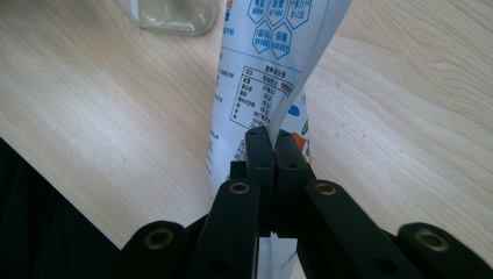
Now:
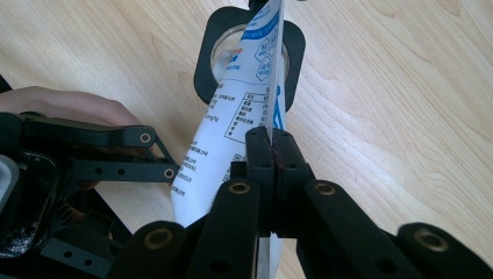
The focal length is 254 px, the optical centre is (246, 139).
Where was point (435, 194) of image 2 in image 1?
[446, 89]
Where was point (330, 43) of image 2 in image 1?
out of view
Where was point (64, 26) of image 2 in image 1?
out of view
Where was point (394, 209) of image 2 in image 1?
[396, 115]
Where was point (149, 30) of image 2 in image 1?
out of view
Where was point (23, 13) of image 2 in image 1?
out of view
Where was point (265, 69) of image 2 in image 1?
moved
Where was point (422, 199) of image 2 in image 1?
[430, 97]
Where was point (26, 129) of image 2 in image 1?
moved
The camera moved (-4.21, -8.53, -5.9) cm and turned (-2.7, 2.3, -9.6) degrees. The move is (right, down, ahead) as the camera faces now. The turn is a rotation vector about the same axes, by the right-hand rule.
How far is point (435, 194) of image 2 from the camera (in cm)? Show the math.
In image 1: (446, 89)
Lens distortion: small
With the camera's turn undone = (446, 89) rotated by (2.7, -2.3, 9.6) degrees = (438, 111)
Disparity in y = 111 - 194 = -83 px
Pixels from centre = 111 - 139 = -28 px
Depth = (focal length · move down - pixels from centre · move ahead) / disparity = (254 · (-8.53) - (-28) · (-5.9)) / (-83) = (-2166.62 - 165.2) / (-83) = -2331.82 / (-83) = 28.1 cm
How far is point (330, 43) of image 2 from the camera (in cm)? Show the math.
In image 1: out of view, so can't triangulate
Depth ≈ 27.1 cm
